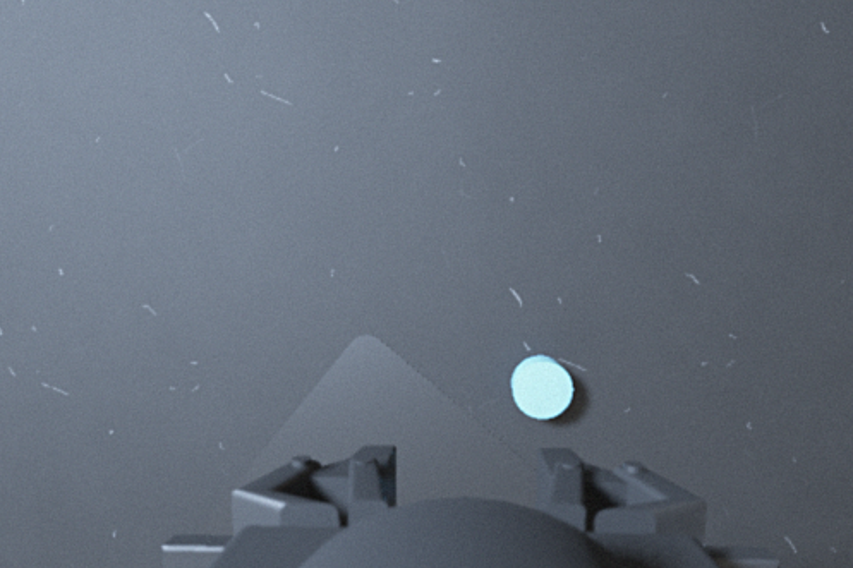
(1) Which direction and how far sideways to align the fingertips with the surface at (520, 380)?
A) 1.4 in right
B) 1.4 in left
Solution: A
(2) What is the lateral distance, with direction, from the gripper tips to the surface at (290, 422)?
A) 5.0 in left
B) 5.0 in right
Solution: A
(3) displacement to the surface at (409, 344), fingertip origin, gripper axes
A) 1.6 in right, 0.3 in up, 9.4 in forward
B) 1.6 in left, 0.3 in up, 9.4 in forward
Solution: B
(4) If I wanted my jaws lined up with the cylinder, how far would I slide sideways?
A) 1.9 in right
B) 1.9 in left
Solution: A
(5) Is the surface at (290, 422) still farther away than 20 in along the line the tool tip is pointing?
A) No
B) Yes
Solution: A
